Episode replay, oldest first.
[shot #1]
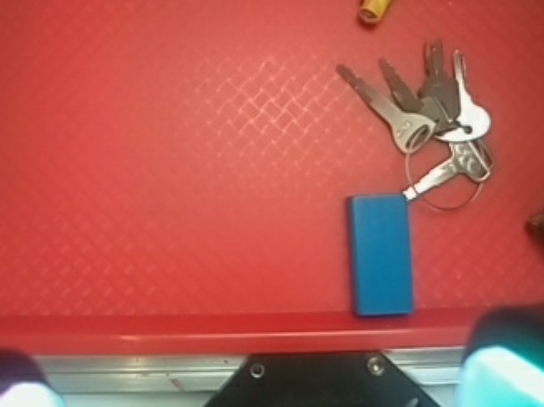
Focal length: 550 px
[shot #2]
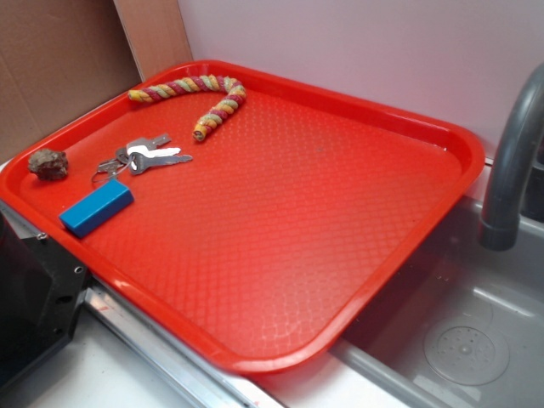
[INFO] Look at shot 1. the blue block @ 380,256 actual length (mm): 62
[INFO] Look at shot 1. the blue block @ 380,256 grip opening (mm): 30
